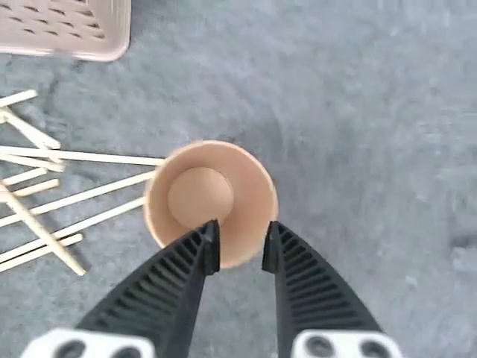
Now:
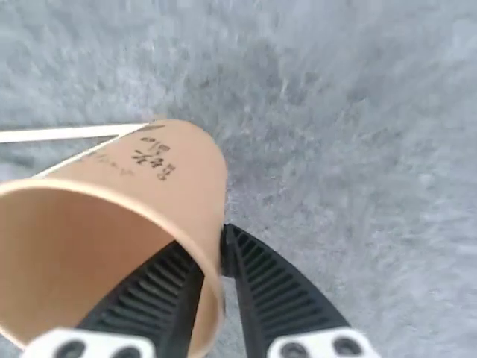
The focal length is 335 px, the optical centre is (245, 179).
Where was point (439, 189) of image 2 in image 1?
[390, 235]
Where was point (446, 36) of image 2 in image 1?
[393, 130]
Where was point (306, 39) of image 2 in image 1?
[302, 121]
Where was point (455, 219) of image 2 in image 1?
[402, 260]
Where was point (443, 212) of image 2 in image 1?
[394, 253]
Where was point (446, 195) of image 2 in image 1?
[396, 240]
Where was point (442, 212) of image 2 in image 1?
[393, 254]
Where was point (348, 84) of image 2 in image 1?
[328, 153]
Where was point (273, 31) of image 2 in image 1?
[281, 113]
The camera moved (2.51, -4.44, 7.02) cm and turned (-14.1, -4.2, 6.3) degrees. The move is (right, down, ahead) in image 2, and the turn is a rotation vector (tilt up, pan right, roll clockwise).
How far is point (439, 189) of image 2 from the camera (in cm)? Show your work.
In image 1: (390, 235)
Lens distortion: small
Without the rotation = (390, 235) rotated by (14.1, 4.2, -6.3) degrees = (420, 134)
Disparity in y = 134 - 189 = -55 px
Pixels from centre = 134 - 179 = -45 px
Depth = (focal length · move down - pixels from centre · move ahead) / disparity = (335 · (-4.44) - (-45) · 7.02) / (-55) = (-1487.4 - (-315.9)) / (-55) = -1171.5 / (-55) = 21.3 cm
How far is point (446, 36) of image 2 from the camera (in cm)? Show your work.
In image 1: (393, 130)
Lens distortion: small
Without the rotation = (393, 130) rotated by (14.1, 4.2, -6.3) degrees = (425, 17)
Disparity in x = 425 - 446 = -21 px
Pixels from centre = 425 - 245 = 180 px
Depth = (focal length · move right - pixels from centre · move ahead) / disparity = (335 · 2.51 - 180 · 7.02) / (-21) = (840.85 - 1263.6) / (-21) = -422.75 / (-21) = 20.1 cm
